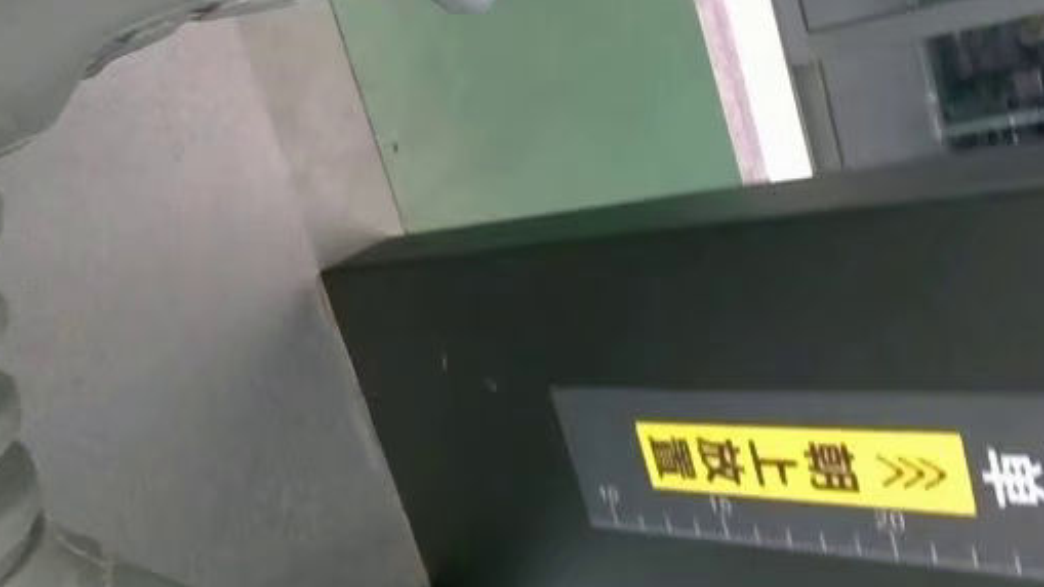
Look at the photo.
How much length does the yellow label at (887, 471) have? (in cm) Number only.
9
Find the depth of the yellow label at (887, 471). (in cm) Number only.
22
